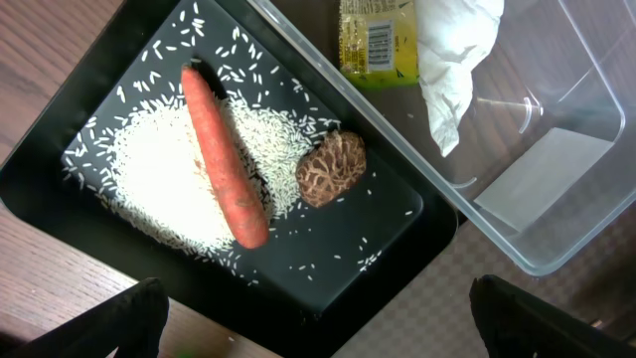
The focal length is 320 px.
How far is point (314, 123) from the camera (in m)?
0.247
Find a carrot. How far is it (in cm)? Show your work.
Location: (239, 203)
Opposite edges: (181, 71), (258, 246)
Size in pixels = √((258 - 181)² + (246 - 71)²) = 191 px
Physical size ≈ 13.2 cm
Depth = focal length × physical size / size in pixels = 320 × 13.2 / 191 = 22.1 cm
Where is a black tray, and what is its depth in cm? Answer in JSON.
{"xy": [299, 314], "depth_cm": 30.9}
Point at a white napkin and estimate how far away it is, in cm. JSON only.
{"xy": [458, 23], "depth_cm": 21.8}
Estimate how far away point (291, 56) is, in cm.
22.1
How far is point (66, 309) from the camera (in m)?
0.266
